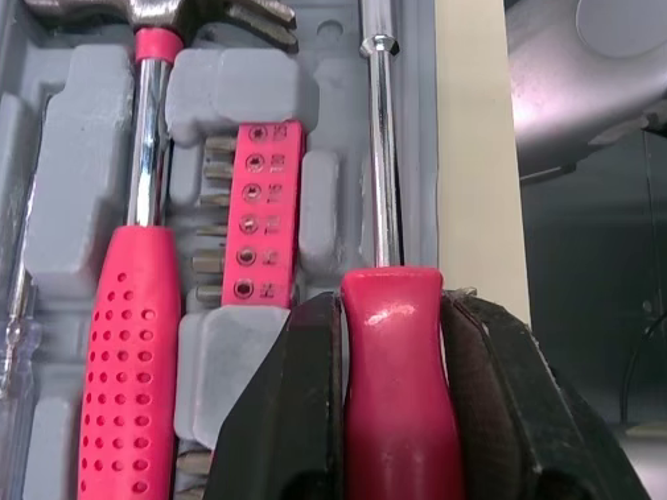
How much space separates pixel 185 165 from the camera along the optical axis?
0.436 feet

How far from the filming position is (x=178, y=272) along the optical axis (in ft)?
0.416

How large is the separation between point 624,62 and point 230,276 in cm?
20.5

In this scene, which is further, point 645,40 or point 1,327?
point 645,40

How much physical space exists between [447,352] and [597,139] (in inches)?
8.62

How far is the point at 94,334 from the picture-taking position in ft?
0.396

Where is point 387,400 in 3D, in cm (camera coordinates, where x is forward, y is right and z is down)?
(7.9, 0.8, 2.3)

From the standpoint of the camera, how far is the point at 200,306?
0.414ft

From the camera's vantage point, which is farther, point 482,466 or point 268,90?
point 268,90

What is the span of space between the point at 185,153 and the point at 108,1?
4.9 cm

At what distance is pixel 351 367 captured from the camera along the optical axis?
85mm

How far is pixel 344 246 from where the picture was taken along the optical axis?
126mm

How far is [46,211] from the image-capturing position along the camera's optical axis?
127 millimetres

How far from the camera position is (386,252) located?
0.107m

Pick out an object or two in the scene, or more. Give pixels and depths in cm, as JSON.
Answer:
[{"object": "screwdriver", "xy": [379, 206], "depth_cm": 11.1}]

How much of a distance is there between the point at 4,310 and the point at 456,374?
10.7cm

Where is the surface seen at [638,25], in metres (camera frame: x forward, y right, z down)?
(0.220, 0.130, -0.096)

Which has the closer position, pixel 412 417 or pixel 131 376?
pixel 412 417
